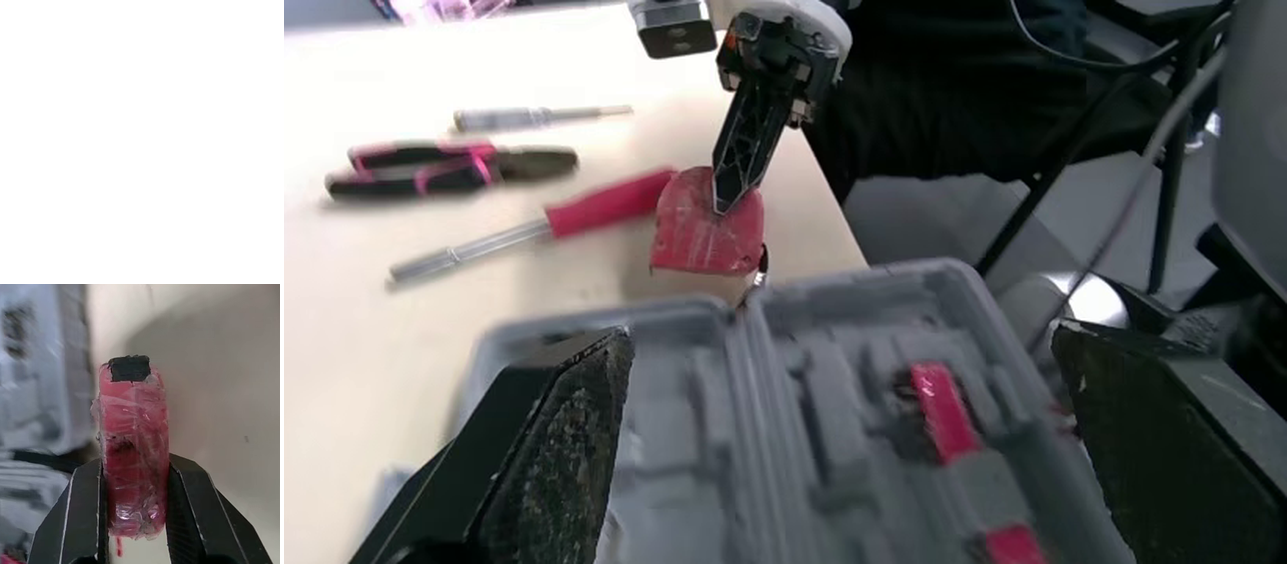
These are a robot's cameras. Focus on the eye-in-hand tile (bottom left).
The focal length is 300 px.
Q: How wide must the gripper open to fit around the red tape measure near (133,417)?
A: 1.8 cm
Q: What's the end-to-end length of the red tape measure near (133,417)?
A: 5.2 cm
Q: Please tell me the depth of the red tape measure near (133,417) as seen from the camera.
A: 7.7 cm
